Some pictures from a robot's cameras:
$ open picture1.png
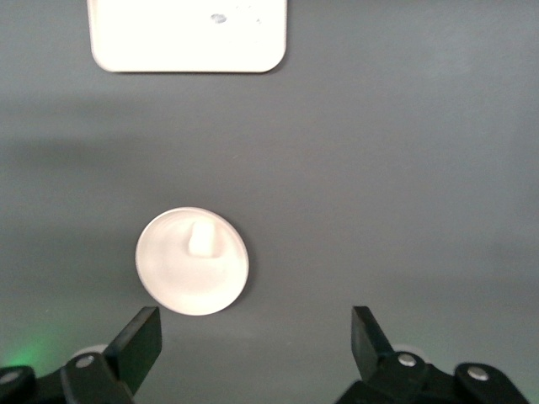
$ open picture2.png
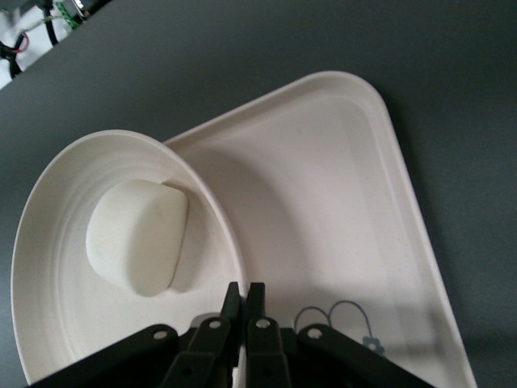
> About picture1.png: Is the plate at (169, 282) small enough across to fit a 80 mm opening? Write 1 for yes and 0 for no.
0
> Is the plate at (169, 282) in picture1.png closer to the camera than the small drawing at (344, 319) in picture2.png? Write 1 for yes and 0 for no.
0
